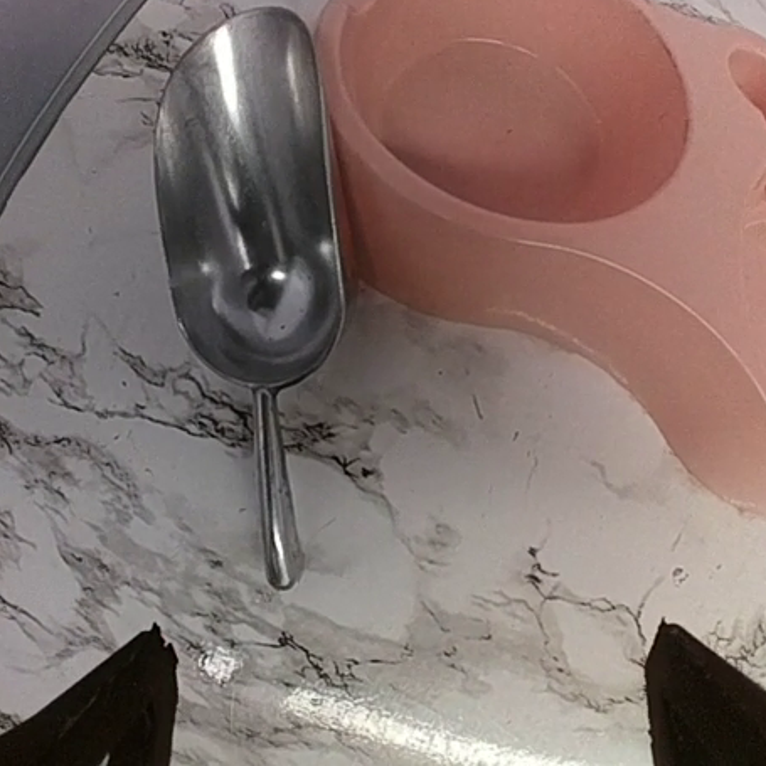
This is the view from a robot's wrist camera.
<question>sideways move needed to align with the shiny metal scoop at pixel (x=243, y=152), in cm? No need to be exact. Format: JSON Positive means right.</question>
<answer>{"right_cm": -5}</answer>
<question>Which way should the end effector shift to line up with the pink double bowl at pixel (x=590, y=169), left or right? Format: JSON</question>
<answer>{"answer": "right"}</answer>
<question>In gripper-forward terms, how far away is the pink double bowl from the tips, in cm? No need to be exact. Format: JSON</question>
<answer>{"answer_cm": 16}</answer>
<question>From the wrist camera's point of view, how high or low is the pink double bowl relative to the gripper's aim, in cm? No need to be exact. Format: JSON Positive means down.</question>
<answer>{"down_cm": -7}</answer>
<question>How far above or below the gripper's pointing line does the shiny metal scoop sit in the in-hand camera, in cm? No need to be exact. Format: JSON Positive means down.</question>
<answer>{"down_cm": -8}</answer>
